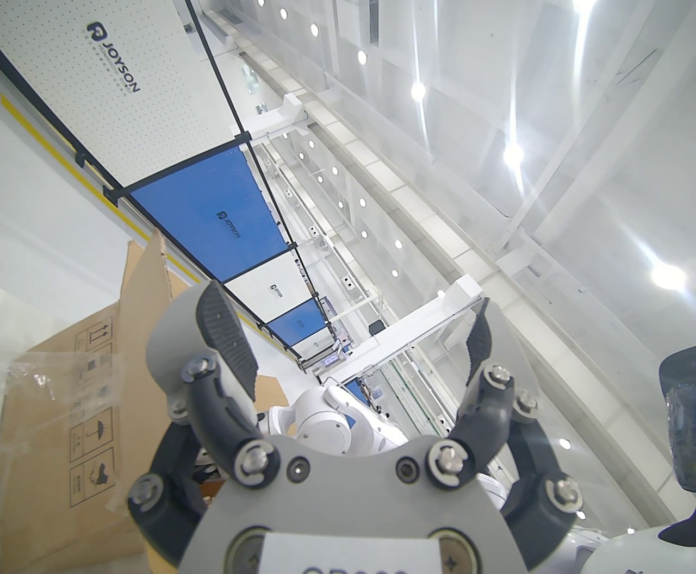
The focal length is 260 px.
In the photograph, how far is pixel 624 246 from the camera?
571.9 cm

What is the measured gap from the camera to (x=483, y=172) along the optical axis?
25.307 feet

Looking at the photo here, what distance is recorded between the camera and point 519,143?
661.7cm

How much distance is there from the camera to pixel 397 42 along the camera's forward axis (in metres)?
7.67

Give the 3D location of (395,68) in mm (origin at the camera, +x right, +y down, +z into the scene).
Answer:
(1276, -7049, 8103)

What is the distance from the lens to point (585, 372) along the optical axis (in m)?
7.03

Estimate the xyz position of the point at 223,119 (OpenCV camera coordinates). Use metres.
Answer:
(-1.010, -1.272, 1.914)

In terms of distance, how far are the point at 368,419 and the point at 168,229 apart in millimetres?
2736

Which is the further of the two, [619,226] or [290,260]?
[619,226]

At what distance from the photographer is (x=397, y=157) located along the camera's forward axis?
9.49 meters

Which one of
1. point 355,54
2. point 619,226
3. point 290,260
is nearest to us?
point 290,260

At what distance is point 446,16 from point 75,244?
9.36 m

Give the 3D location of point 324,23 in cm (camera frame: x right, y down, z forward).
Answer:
(-116.5, -962.6, 892.0)

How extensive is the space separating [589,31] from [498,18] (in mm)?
2110

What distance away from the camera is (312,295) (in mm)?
4517

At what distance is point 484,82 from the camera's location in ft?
21.35

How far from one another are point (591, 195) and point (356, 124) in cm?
838.3

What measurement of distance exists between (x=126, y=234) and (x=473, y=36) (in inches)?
340.78

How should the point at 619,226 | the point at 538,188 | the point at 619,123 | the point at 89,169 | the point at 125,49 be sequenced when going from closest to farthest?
the point at 125,49 < the point at 89,169 < the point at 619,123 < the point at 619,226 < the point at 538,188

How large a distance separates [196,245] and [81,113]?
135.4cm

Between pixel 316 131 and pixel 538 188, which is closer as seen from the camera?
pixel 538 188

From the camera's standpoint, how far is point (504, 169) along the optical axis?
23.629 ft

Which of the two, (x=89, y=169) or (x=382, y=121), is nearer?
(x=89, y=169)
